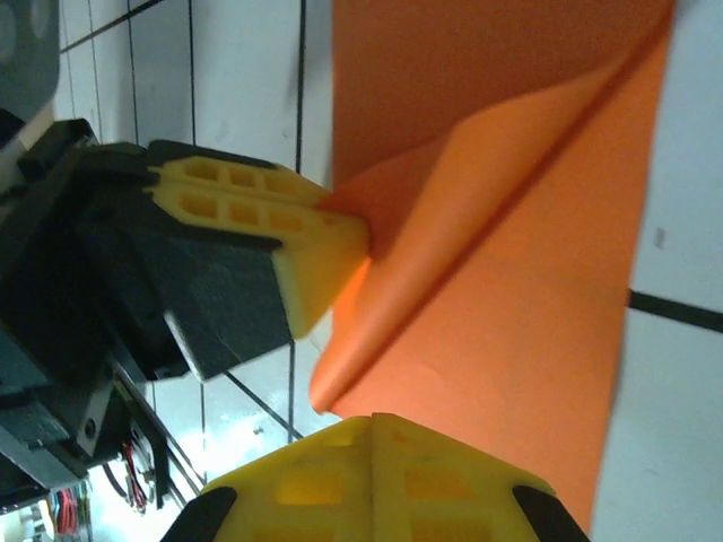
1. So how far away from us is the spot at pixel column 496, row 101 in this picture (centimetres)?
about 10.7 centimetres
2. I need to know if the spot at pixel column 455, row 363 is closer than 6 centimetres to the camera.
no
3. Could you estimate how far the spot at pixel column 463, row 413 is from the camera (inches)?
about 5.1 inches
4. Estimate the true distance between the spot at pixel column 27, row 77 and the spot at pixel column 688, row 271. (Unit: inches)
about 5.9 inches
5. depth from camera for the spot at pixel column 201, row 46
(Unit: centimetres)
about 21.9 centimetres
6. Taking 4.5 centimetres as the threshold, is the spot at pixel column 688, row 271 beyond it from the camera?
yes
